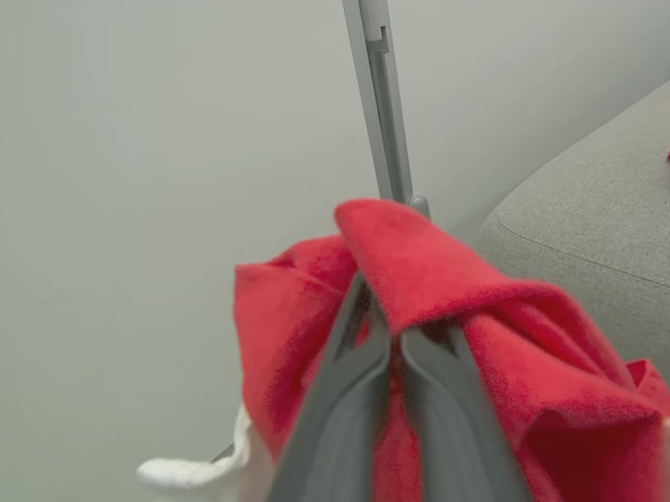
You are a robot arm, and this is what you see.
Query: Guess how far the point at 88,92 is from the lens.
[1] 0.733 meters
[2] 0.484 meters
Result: [2]
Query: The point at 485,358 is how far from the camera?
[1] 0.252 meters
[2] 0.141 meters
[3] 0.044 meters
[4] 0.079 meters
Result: [4]
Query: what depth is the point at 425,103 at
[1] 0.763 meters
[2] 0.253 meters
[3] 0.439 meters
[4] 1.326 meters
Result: [1]
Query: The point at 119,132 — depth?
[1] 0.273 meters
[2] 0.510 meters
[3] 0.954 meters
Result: [2]
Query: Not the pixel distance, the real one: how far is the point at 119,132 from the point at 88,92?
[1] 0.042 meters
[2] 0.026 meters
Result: [1]
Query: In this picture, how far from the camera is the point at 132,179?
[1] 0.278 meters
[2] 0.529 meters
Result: [2]
